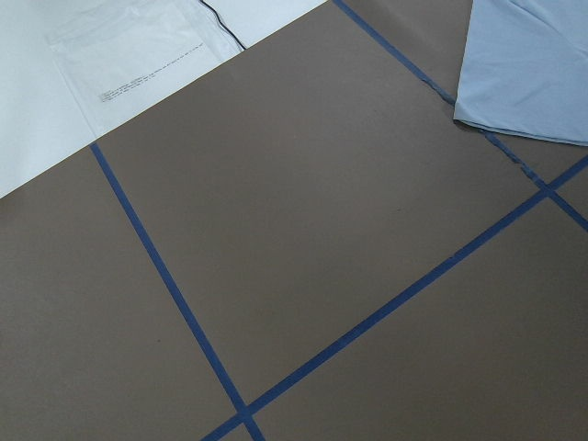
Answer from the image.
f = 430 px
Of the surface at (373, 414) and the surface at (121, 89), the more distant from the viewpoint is the surface at (121, 89).
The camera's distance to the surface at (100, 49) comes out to 78.9 cm.
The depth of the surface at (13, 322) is 48.5 cm.
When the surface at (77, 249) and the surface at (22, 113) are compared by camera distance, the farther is the surface at (22, 113).
